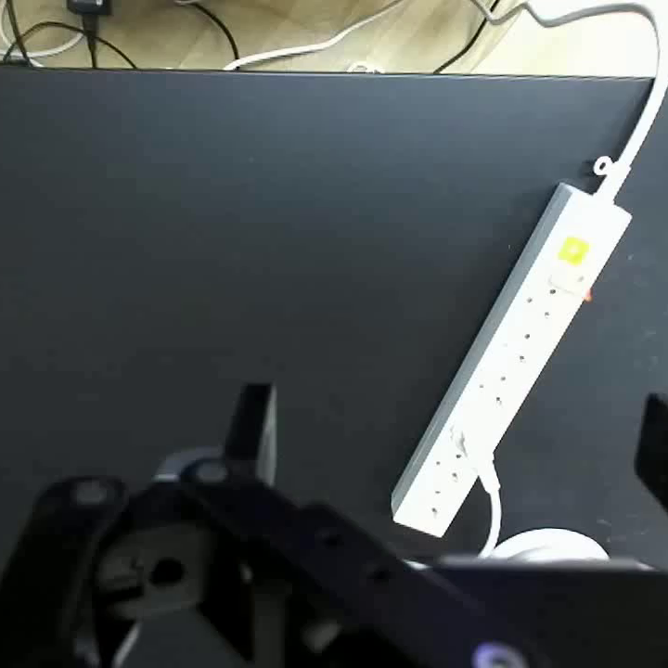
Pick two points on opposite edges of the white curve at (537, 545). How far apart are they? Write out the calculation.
Real span ~ 10.2 cm
Edges: (496, 545), (600, 545)
Apparent span = 600 - 496 = 104 px
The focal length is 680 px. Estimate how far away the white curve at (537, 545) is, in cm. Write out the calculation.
Depth = focal length * real span / apparent span = 680 * 10.2 / 104 = 66.7 cm
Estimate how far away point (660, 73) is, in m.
0.495
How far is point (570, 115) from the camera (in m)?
0.510
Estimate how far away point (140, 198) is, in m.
0.543
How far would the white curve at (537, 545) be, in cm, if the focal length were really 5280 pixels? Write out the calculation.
Depth = focal length * real span / apparent span = 5280 * 10.2 / 104 = 517.8 cm
